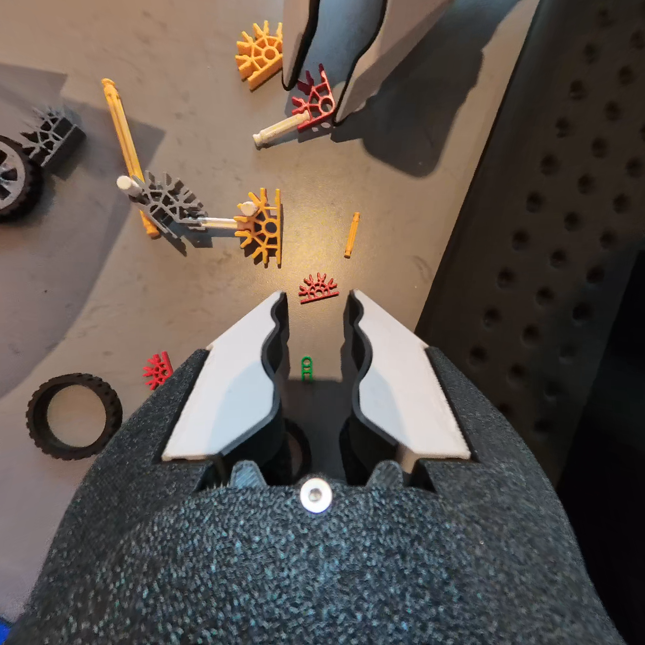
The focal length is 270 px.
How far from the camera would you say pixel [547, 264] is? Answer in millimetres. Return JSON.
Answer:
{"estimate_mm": 142}
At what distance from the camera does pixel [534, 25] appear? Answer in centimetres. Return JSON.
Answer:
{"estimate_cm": 15.8}
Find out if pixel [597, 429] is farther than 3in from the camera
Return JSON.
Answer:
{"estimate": true}
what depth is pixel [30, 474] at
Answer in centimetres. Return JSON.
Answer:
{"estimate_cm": 14.6}
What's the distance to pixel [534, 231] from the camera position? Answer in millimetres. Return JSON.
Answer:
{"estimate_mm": 141}
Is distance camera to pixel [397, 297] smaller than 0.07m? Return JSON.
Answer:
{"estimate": false}
